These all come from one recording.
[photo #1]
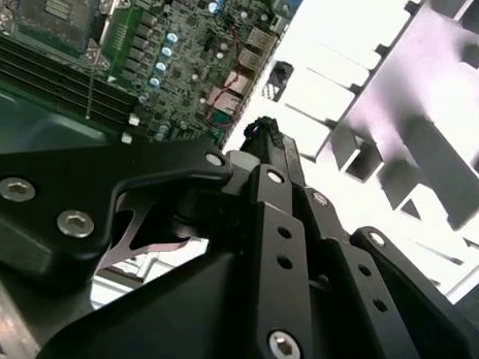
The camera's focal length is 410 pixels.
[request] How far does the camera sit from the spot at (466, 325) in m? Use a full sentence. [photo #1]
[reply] The spot at (466, 325) lies at roughly 0.097 meters from the camera.
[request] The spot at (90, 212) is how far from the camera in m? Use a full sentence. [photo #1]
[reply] The camera is separated from the spot at (90, 212) by 0.080 meters.
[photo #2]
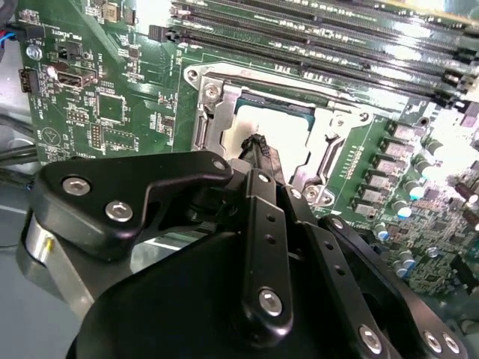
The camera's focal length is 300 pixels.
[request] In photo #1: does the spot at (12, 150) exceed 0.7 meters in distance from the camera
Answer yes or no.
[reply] No
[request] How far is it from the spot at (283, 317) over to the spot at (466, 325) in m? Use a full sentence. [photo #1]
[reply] The vector from the spot at (283, 317) to the spot at (466, 325) has a length of 0.054 meters.
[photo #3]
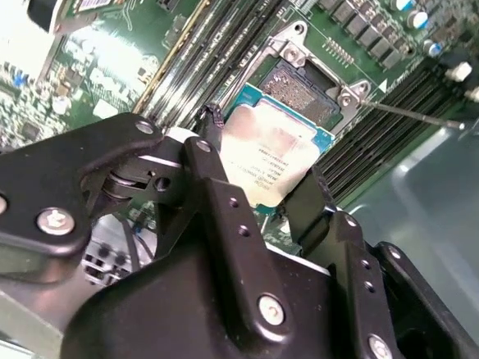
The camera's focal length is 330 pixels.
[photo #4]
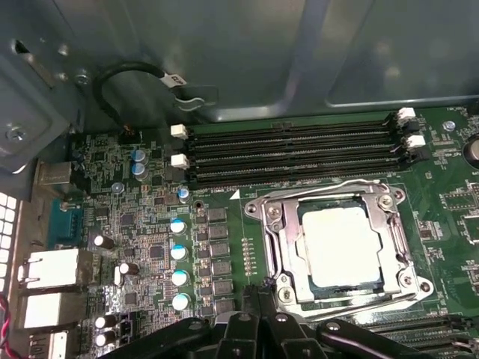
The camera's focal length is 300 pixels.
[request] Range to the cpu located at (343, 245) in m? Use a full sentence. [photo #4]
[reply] As far as I can tell, the cpu located at (343, 245) is 0.171 meters from the camera.
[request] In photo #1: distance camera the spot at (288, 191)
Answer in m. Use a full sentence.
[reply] The spot at (288, 191) lies at roughly 0.121 meters from the camera.
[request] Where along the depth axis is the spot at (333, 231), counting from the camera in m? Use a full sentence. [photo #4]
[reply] The camera is separated from the spot at (333, 231) by 0.174 meters.
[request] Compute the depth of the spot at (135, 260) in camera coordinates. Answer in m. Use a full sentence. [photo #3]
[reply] The distance from the camera to the spot at (135, 260) is 0.233 meters.
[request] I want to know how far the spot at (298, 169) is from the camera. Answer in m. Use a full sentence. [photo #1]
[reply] The depth of the spot at (298, 169) is 0.144 meters.
